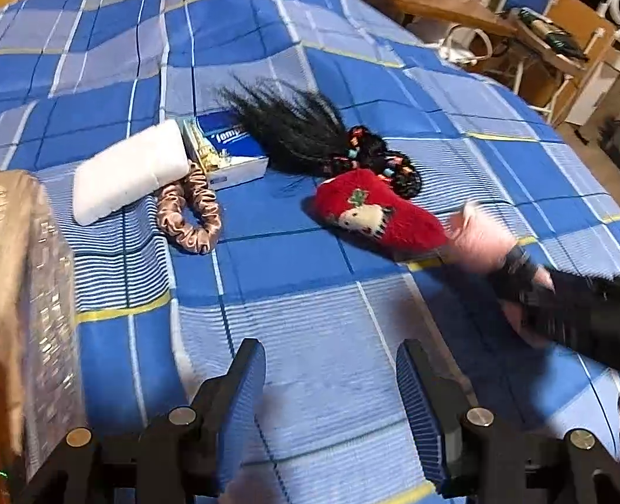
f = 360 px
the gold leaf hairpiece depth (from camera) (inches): not found
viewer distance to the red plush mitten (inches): 10.1
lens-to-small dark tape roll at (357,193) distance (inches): can't see any small dark tape roll
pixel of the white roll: (127,176)
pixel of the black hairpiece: (291,123)
